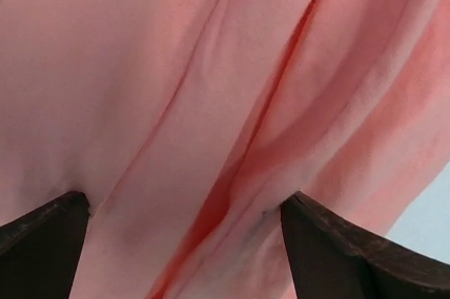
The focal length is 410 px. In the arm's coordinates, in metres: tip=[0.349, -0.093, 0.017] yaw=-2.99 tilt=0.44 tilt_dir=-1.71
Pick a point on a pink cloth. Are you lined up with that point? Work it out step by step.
Pink cloth: at (183, 57)
Where the gripper would land: (178, 194)
Gap right in the image ≈ 0.003 m
Gap up in the image ≈ 0.051 m
Image right, in the arm's axes = (cos(yaw), sin(yaw)) = (cos(-2.99), sin(-2.99)) = (-0.989, -0.151)
Image up, in the arm's axes = (-sin(yaw), cos(yaw)) = (0.151, -0.989)
Move = gap right × image right + gap up × image up = 0.003 × (-0.989, -0.151) + 0.051 × (0.151, -0.989) = (0.005, -0.051) m
New position = tip + move = (0.349, -0.093) + (0.005, -0.051) = (0.354, -0.144) m
Length of the move = √(0.005² + (-0.051)²) = 0.051 m
Lined up (within 0.02 m)? 0.051 ≥ 0.02, so no
